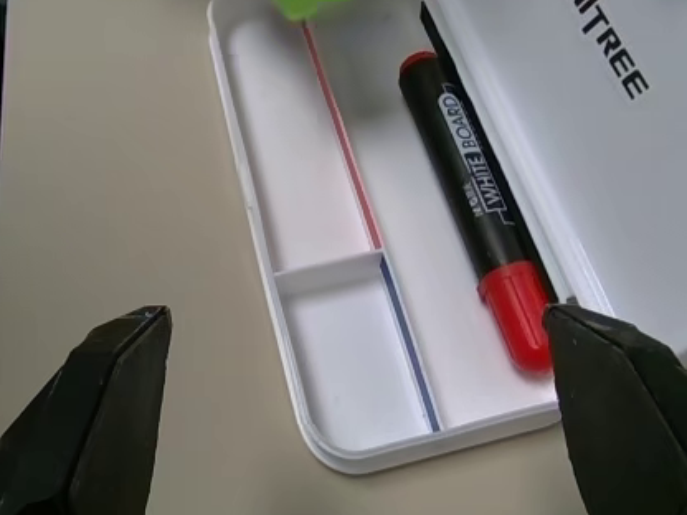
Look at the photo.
Which is nearest the camera out of pixel column 499, row 385 and pixel column 109, row 56?
=> Pixel column 499, row 385.
Distance of pixel column 299, row 317 from camera < 50cm?
=> Yes.
ok so pixel column 666, row 98 and pixel column 430, row 177, which one is further away from the camera in this shot
=> Pixel column 430, row 177.
Depth estimate for pixel column 654, row 301, please. (in cm)
=> 16.9cm.
Checking: how far is pixel column 5, row 274 from my camera right now, in cm?
=> 22.0cm.
Using depth, how far is pixel column 499, row 385 from pixel column 430, row 177, in cm?
=> 7.8cm.
